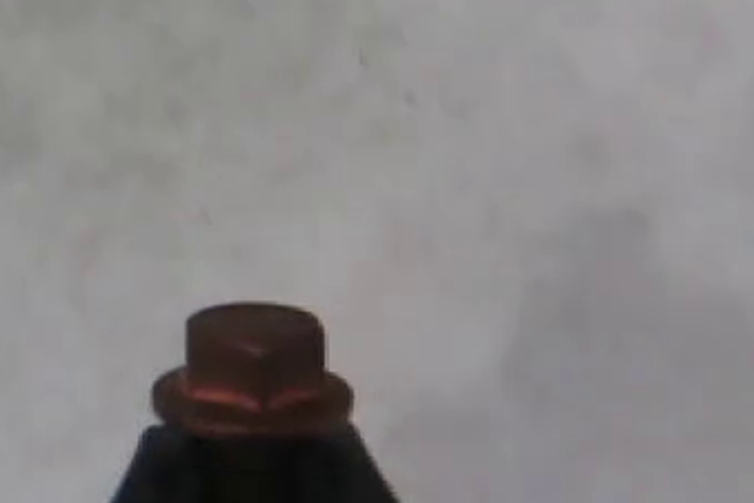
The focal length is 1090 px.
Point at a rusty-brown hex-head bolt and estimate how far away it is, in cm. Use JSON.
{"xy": [252, 379], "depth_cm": 9.8}
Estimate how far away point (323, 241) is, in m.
0.224
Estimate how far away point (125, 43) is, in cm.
23.0
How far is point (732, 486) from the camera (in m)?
0.214
